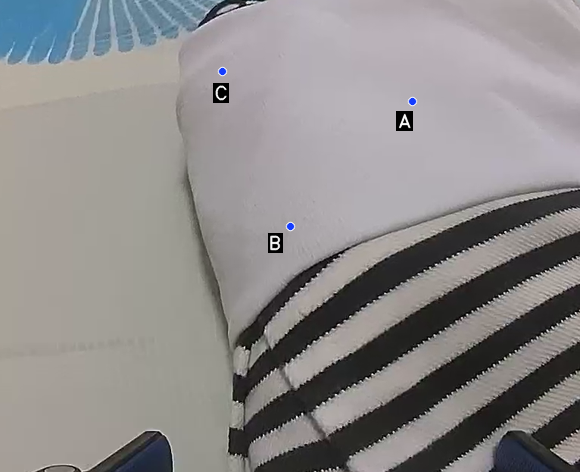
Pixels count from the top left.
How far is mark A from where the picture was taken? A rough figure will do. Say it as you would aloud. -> Eighteen centimetres.
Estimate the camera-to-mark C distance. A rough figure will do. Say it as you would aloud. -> Twenty centimetres.
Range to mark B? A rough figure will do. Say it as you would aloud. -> Seventeen centimetres.
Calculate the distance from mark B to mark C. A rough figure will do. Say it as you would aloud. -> Seven centimetres.
